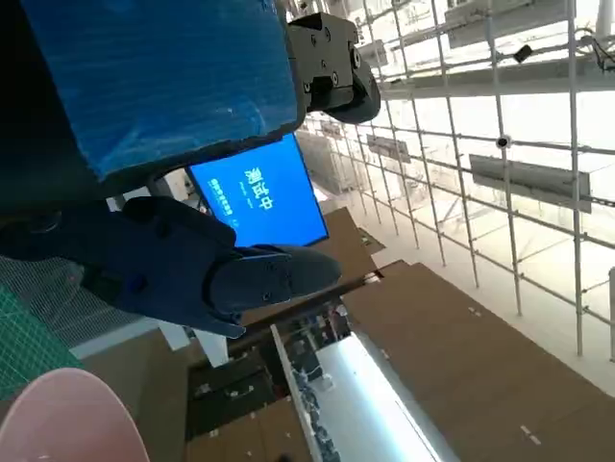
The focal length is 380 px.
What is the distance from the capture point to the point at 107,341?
4.075ft

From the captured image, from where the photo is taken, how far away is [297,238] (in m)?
1.393

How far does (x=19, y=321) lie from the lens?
38.9 centimetres

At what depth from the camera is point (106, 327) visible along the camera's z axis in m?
1.232

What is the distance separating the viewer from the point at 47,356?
0.415m

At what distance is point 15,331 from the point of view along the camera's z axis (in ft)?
1.242
